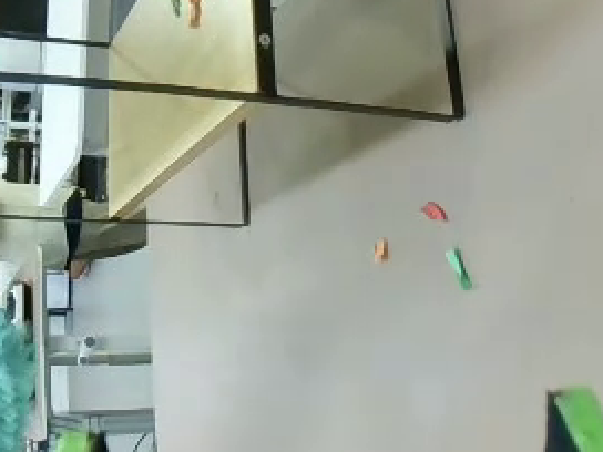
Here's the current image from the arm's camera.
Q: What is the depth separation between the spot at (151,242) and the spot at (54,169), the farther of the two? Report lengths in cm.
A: The gap is 98.0 cm.
